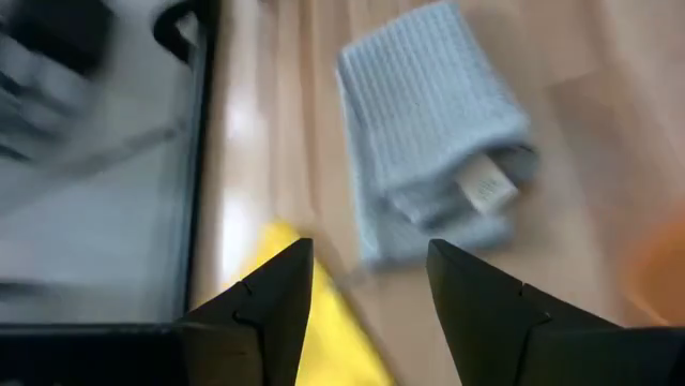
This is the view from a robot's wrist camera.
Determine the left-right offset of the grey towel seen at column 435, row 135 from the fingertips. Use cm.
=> right by 4.9 centimetres
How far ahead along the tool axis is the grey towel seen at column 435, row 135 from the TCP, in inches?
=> 5.2 inches
